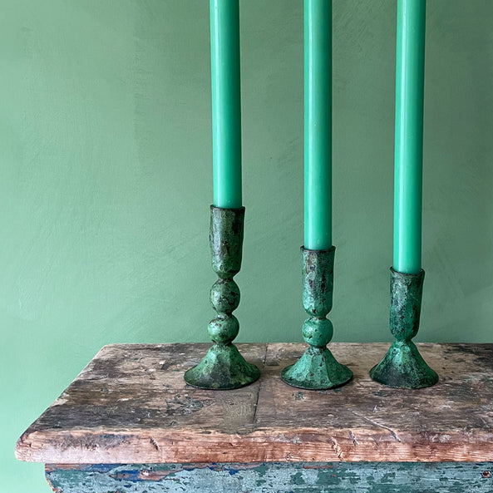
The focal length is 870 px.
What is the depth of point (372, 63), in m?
0.867
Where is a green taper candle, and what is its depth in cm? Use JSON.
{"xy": [411, 98], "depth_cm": 71.2}
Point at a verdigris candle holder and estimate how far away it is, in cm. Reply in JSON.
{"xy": [224, 303], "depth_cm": 71.3}
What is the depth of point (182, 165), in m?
0.867
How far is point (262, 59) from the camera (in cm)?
86.3
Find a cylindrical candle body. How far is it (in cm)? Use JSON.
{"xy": [224, 27], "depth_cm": 69.7}
